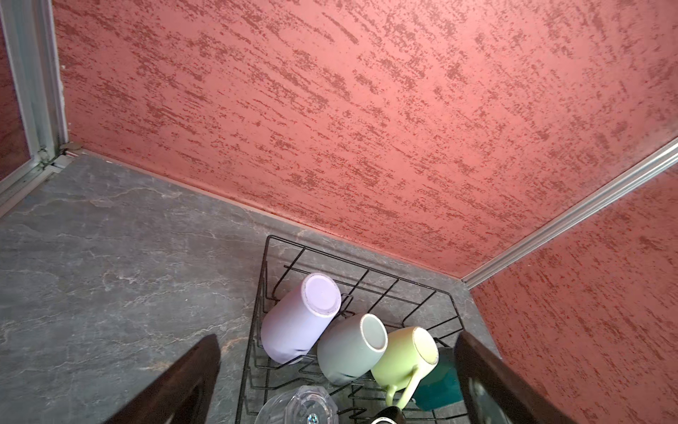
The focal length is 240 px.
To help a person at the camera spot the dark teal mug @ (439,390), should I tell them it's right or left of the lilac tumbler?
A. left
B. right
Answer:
B
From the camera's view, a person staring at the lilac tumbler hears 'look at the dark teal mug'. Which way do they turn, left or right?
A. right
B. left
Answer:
A
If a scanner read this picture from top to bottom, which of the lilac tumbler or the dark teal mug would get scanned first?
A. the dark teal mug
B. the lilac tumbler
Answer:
B
